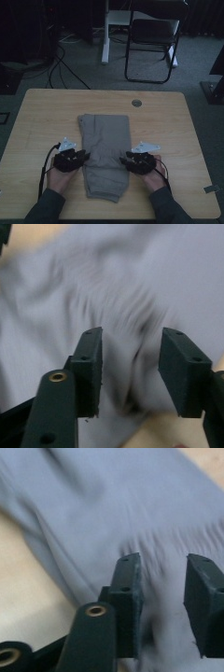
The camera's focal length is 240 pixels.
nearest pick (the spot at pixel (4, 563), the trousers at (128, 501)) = the spot at pixel (4, 563)
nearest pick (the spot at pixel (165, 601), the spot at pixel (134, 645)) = the spot at pixel (134, 645)
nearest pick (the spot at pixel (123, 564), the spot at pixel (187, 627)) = the spot at pixel (123, 564)
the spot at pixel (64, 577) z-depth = 0.16 meters
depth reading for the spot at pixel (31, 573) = 0.17 meters
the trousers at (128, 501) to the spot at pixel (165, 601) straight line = 0.10 meters
